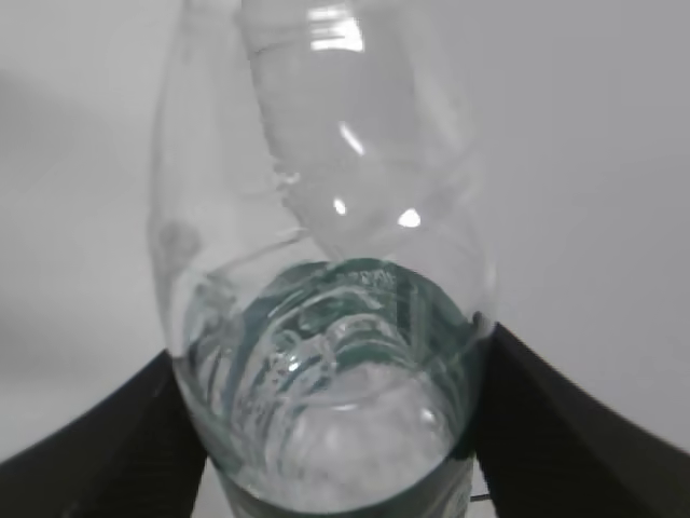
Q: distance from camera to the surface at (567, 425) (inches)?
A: 3.0 inches
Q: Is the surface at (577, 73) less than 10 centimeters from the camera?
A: no
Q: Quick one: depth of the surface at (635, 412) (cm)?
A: 30.5 centimeters
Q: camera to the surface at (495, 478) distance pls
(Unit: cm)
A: 10.2 centimeters
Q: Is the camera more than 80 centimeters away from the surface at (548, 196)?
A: no
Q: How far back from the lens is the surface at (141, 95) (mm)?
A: 348 millimeters
